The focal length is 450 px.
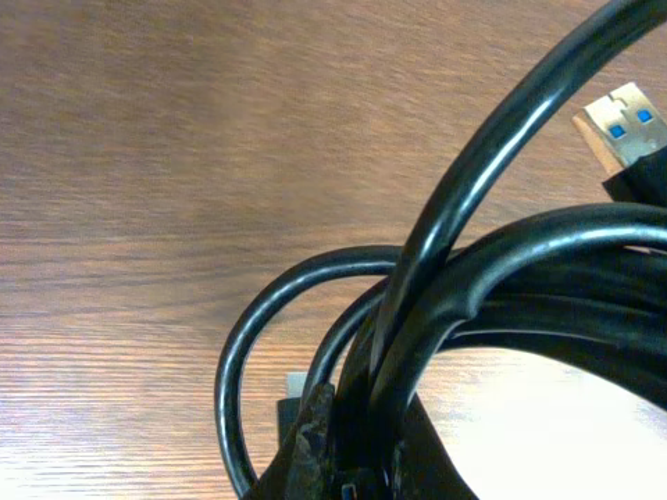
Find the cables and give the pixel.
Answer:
(538, 279)

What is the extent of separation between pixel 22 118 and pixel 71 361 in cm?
9.9

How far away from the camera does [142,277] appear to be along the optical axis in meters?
0.19

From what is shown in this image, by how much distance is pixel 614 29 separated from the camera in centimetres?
6.2

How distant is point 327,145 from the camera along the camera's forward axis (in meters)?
0.19

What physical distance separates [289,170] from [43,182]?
0.319 ft

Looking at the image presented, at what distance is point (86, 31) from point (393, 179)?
0.14 metres

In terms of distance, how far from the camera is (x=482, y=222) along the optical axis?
7.52 inches

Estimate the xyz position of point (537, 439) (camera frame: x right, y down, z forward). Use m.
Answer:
(0.090, 0.084, 0.191)

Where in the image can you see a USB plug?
(649, 139)

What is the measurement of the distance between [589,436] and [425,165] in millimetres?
141

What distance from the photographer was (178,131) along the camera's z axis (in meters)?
0.19

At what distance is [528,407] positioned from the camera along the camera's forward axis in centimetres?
19.1

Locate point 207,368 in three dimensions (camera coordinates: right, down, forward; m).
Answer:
(-0.051, 0.049, 0.189)

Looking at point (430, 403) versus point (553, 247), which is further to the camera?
point (430, 403)

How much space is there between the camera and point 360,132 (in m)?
0.19

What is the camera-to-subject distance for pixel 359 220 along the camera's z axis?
191 millimetres

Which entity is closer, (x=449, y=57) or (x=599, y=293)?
(x=599, y=293)
